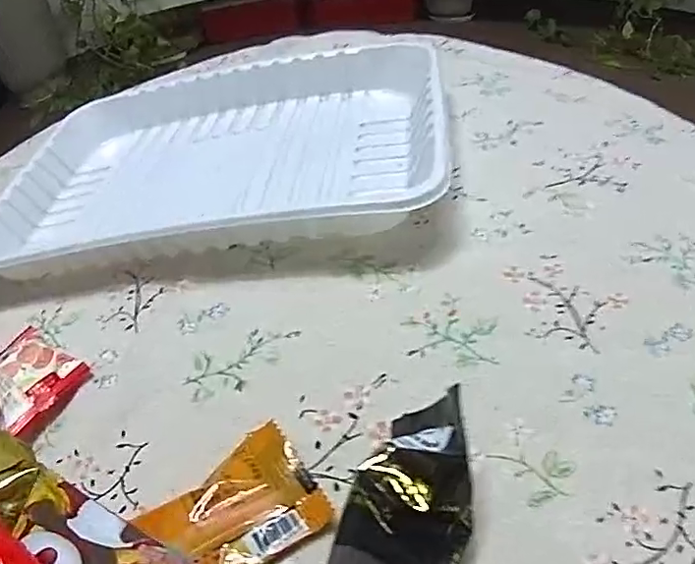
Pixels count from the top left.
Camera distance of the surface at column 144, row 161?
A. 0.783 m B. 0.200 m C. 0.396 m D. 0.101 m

C

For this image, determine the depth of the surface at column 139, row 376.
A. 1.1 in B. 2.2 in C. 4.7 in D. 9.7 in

D

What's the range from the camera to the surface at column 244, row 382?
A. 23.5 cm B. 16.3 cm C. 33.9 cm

A

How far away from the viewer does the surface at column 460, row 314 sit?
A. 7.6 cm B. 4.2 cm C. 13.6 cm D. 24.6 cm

D

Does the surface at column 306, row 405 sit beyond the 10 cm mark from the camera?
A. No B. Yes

B

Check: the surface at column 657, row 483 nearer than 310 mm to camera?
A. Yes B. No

A

